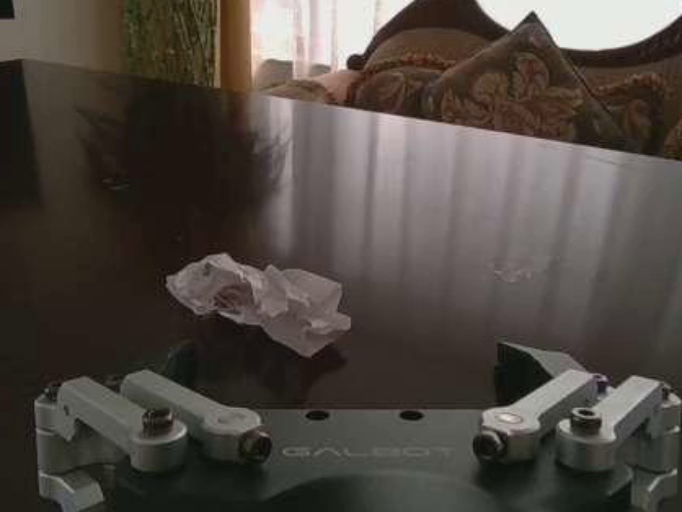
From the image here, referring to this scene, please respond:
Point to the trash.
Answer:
(258, 297)

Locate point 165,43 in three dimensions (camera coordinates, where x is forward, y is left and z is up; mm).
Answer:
(1996, 567, 690)

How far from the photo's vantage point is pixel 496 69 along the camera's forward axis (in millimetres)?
1353

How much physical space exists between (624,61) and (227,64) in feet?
5.422

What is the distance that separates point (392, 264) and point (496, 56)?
120.6cm

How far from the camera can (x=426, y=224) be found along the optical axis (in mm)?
328

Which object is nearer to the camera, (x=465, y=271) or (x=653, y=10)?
(x=465, y=271)

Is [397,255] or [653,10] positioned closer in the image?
[397,255]

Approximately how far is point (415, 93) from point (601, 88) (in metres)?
0.403

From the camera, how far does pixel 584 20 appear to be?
204.8 cm

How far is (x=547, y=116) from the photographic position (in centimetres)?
128.5

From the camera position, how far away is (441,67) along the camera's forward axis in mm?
1475

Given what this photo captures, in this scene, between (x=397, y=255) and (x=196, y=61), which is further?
(x=196, y=61)

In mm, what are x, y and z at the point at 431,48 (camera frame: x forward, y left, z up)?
(1628, -235, 541)

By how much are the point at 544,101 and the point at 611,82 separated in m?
0.242

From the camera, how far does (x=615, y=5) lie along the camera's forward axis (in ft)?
6.521

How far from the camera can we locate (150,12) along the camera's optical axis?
76.35 inches

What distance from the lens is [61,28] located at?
2.507m
